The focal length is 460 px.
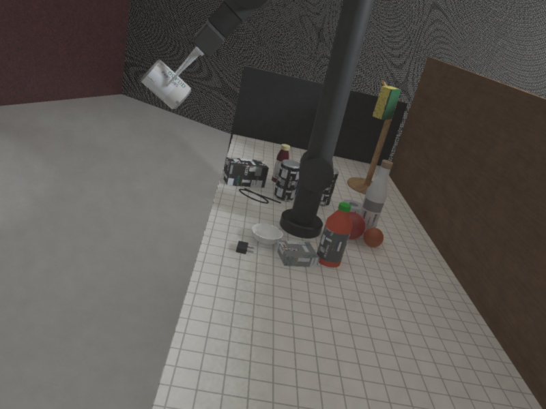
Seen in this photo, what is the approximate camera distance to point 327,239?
1124mm

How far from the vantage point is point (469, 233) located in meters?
1.292

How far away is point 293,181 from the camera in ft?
4.713

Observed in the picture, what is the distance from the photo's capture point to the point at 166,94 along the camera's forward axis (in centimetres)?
115.8

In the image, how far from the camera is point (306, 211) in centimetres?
125.0

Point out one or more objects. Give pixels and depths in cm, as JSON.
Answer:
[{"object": "charger", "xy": [243, 247], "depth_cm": 110.8}, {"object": "bottle", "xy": [376, 196], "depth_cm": 130.0}, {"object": "box", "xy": [297, 253], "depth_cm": 111.6}]

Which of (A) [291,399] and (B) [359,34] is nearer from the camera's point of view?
(A) [291,399]

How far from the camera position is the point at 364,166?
6.609ft

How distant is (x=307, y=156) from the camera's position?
1.211 m

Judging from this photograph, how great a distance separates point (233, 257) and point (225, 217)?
20.7 centimetres

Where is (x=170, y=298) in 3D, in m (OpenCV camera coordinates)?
(-0.473, 0.435, 2.108)

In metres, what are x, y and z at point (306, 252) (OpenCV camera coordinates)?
(0.082, 0.119, 1.132)

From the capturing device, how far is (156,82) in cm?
114.1

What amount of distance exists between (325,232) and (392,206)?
596 millimetres

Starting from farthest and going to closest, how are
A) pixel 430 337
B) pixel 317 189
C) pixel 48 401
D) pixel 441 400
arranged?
1. pixel 48 401
2. pixel 317 189
3. pixel 430 337
4. pixel 441 400

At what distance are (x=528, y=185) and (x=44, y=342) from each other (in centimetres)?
168.7

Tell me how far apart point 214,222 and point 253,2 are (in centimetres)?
55.5

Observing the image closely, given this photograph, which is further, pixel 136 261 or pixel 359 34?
pixel 136 261
